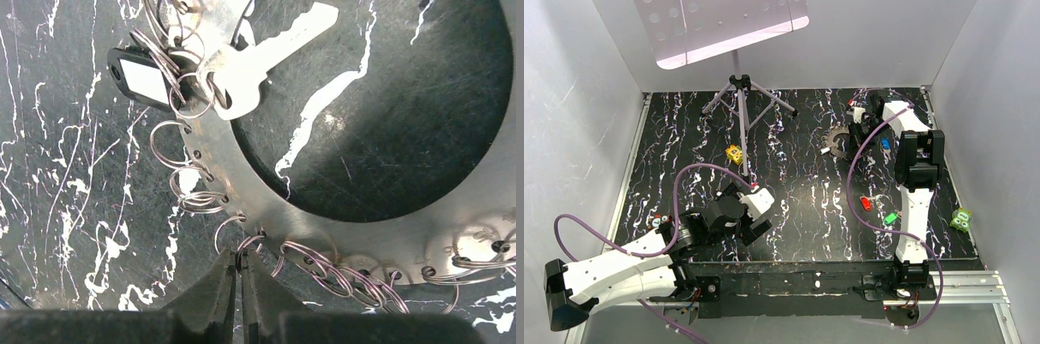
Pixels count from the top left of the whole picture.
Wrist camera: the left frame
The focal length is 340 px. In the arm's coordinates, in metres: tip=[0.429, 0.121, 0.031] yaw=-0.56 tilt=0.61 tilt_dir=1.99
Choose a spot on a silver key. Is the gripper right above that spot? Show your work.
Silver key: pixel (254, 55)
Spot straight below the gripper: (251, 241)
Gap right in the picture ≈ 0.002 m
Gap up in the picture ≈ 0.079 m
Picture right, in the arm's axes = (cos(yaw), sin(yaw)) = (cos(-0.56), sin(-0.56)) = (0.847, -0.531)
Picture up, in the arm's axes = (-sin(yaw), cos(yaw)) = (0.531, 0.847)
Move = gap right * picture right + gap up * picture up = 0.002 * (0.847, -0.531) + 0.079 * (0.531, 0.847) = (0.044, 0.066) m
New position = tip + move = (0.429, 0.121) + (0.044, 0.066) = (0.473, 0.187) m
Distance to move = sqrt(0.044^2 + 0.066^2) = 0.079 m
Lined up (within 0.02 m)? 0.079 >= 0.02, so no
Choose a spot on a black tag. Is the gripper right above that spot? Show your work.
Black tag: pixel (143, 77)
Spot straight below the gripper: (251, 241)
Gap right in the picture ≈ -0.046 m
Gap up in the picture ≈ 0.069 m
Picture right, in the arm's axes = (cos(yaw), sin(yaw)) = (cos(-0.56), sin(-0.56)) = (0.847, -0.531)
Picture up, in the arm's axes = (-sin(yaw), cos(yaw)) = (0.531, 0.847)
Move = gap right * picture right + gap up * picture up = -0.046 * (0.847, -0.531) + 0.069 * (0.531, 0.847) = (-0.002, 0.083) m
New position = tip + move = (0.429, 0.121) + (-0.002, 0.083) = (0.427, 0.204) m
Distance to move = sqrt((-0.002)^2 + 0.083^2) = 0.083 m
Lined up (within 0.02 m)? 0.083 >= 0.02, so no
